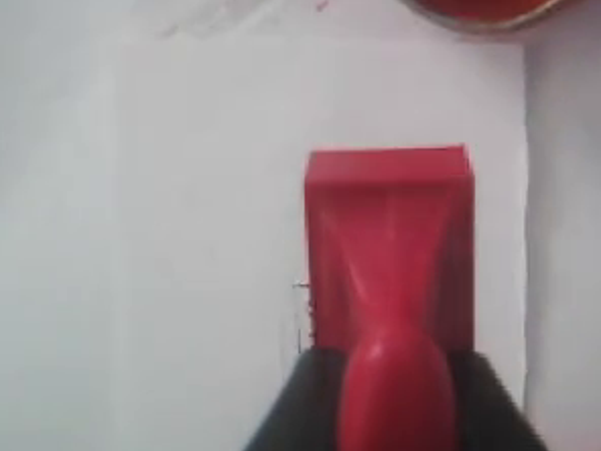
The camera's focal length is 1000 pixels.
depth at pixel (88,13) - 24.7 centimeters.
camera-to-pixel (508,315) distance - 20.7 centimeters.
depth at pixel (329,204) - 11.2 centimeters.
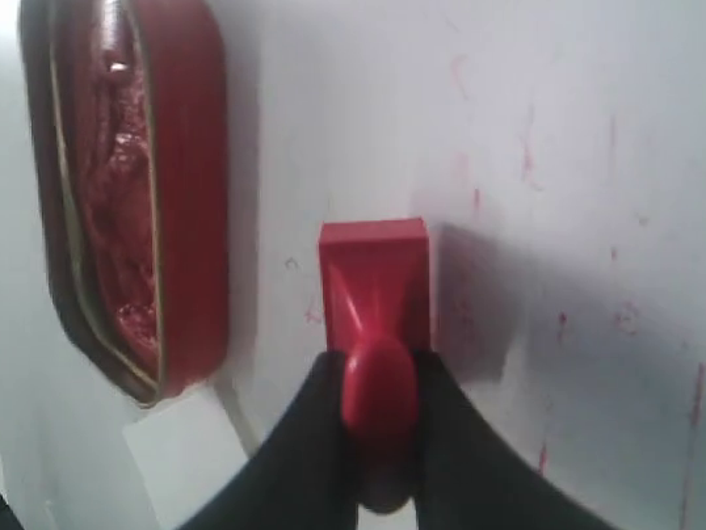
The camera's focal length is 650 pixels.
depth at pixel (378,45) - 13.5 centimeters.
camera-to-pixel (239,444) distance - 21.1 centimeters.
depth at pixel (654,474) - 11.1 centimeters.
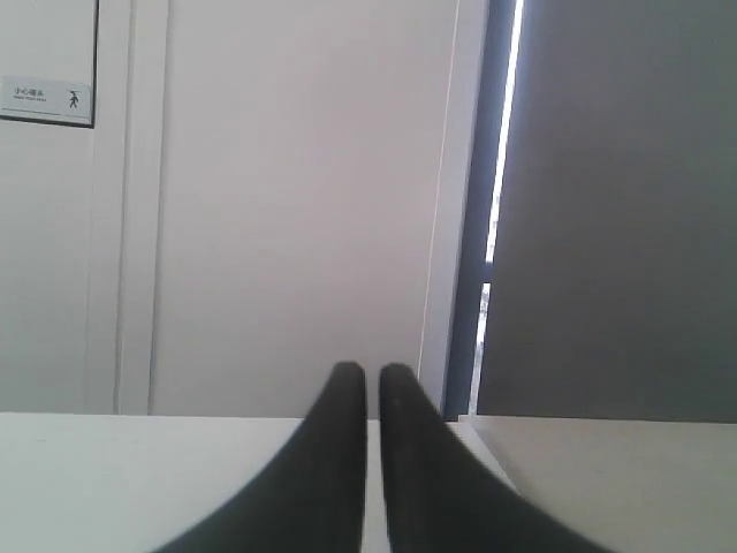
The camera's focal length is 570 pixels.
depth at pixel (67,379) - 103.1 centimeters.
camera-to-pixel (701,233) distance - 98.0 centimeters.
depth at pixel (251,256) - 104.3 centimeters.
